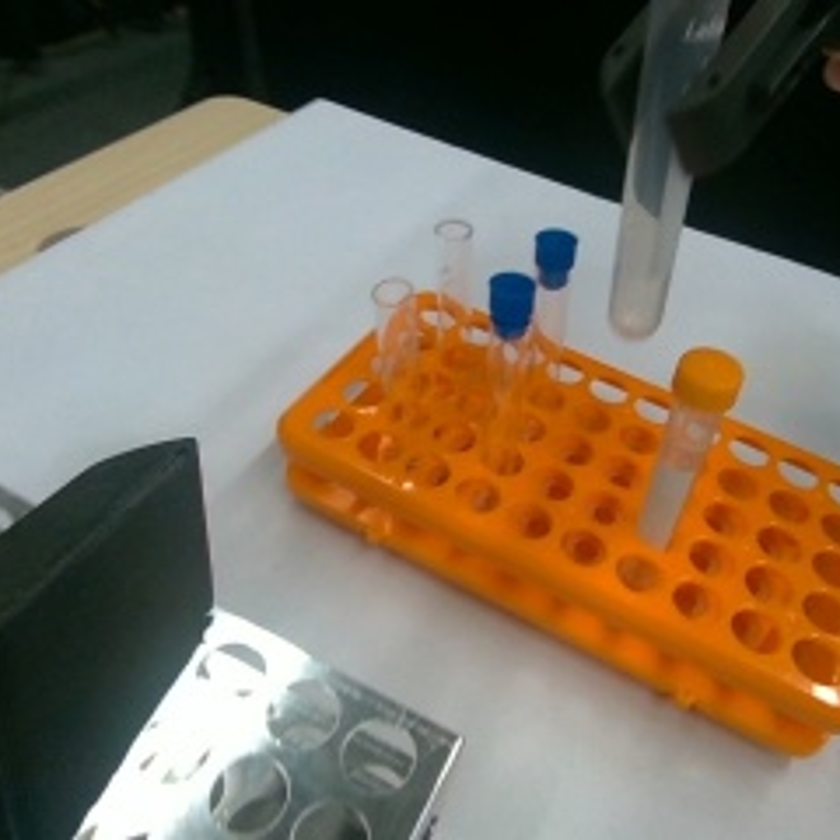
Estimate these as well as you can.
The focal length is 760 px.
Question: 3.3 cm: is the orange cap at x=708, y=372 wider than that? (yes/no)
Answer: No.

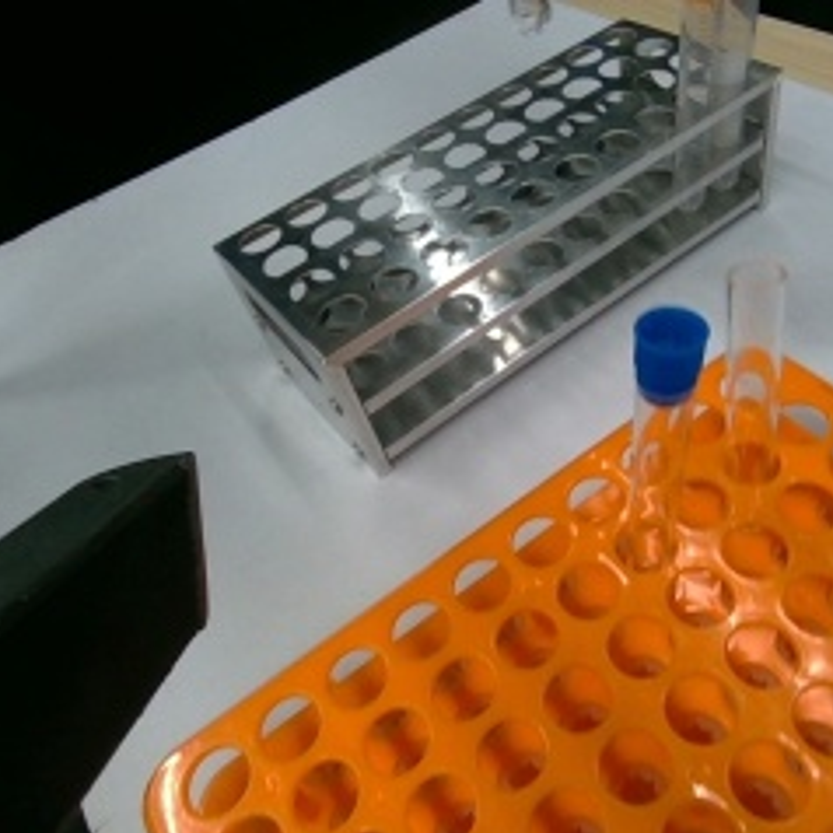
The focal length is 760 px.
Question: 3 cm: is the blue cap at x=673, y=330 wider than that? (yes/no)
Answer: No.

